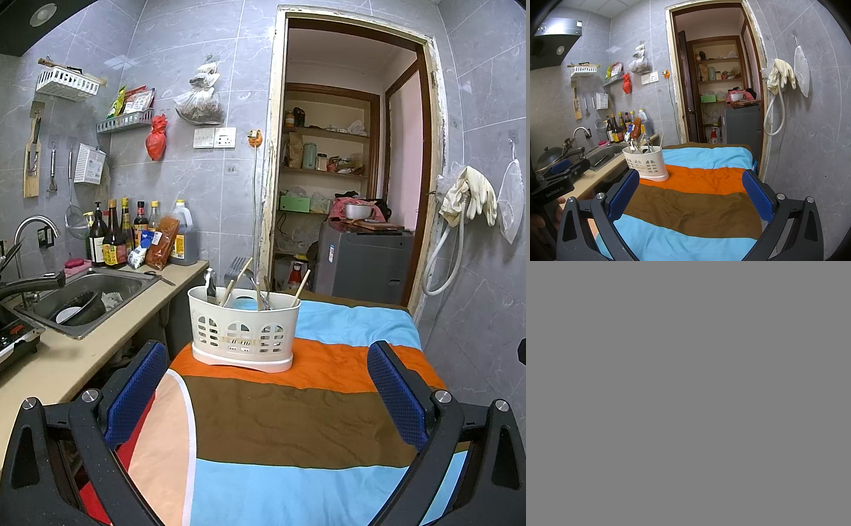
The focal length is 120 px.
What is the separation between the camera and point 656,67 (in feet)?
2.981

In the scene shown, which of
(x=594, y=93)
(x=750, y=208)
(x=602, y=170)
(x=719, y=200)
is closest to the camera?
(x=750, y=208)

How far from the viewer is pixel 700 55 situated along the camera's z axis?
1904mm

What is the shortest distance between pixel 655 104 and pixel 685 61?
2.930 ft

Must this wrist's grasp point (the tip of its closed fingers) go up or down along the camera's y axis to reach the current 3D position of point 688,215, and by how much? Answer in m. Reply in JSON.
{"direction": "down", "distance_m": 0.183}

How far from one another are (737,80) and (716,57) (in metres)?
0.564

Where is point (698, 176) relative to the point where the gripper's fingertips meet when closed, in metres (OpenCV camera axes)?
(0.034, 0.127, 0.333)

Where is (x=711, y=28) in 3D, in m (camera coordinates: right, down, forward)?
(0.410, -1.910, 1.607)

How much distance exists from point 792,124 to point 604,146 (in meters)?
1.533

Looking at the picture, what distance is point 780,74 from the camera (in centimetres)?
54.3

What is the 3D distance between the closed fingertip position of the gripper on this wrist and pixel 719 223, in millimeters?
228

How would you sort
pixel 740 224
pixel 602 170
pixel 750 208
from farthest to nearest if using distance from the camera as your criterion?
pixel 602 170 → pixel 750 208 → pixel 740 224

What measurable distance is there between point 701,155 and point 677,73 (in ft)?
2.255

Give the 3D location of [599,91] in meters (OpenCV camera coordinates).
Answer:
(-0.905, -0.432, 0.945)

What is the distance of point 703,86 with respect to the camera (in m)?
2.121

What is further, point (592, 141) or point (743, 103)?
point (743, 103)

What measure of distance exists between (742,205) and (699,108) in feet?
6.327

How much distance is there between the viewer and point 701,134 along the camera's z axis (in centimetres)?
226.6

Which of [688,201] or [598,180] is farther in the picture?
[598,180]

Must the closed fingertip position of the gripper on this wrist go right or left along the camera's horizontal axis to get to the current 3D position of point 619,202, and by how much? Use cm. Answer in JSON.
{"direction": "left", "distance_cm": 5.2}

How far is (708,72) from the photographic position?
1.993 metres

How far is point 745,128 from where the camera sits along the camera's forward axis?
1.242m

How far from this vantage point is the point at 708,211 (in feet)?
0.938

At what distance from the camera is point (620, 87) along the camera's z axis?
1.052 metres

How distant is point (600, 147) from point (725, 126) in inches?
50.97

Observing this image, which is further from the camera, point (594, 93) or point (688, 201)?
point (594, 93)

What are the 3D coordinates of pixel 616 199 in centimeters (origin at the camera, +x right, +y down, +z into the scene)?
(-5.0, 4.5, 6.5)
